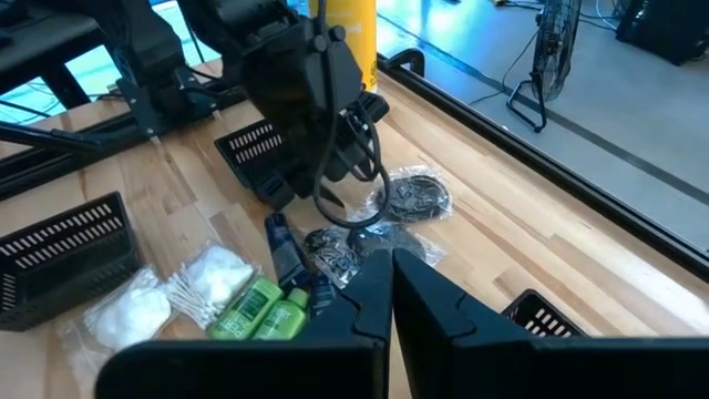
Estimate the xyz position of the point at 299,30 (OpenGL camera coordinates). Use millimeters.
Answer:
(-49, 134, -282)

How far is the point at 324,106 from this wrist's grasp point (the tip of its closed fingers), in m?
0.227

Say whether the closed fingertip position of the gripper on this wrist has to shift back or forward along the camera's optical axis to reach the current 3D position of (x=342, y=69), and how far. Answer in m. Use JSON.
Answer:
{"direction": "forward", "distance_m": 0.205}

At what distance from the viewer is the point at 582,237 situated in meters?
0.440

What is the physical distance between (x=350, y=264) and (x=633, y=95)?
95.56 inches

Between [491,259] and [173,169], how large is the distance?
47.7 cm

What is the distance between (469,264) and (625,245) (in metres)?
0.193

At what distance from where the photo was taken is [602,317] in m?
0.376

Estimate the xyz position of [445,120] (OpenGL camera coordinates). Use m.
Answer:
(0.142, 0.135, -0.601)

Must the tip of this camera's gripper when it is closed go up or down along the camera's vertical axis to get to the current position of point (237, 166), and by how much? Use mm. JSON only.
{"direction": "up", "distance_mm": 65}

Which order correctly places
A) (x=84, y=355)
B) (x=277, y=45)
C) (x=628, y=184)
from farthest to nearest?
(x=628, y=184) > (x=84, y=355) > (x=277, y=45)

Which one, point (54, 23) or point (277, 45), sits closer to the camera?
point (277, 45)

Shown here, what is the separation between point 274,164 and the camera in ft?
1.761

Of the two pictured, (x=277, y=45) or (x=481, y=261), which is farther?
(x=481, y=261)

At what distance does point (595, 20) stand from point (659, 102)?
1.123 m

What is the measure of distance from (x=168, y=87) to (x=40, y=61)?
369 millimetres

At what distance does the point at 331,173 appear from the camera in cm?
36.6

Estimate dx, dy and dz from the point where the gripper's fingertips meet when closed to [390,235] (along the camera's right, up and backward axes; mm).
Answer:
(25, -24, -327)

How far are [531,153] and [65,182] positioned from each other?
2.295 ft

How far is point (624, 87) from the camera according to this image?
7.046ft

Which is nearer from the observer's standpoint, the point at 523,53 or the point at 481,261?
the point at 481,261

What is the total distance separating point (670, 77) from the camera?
2.193m

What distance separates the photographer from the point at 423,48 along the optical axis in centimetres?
256.4

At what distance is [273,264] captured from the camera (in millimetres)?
432

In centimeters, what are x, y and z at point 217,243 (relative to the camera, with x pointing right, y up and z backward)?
(-18.4, -5.5, -45.7)

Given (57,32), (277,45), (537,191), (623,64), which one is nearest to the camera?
(277,45)

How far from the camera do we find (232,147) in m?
0.522
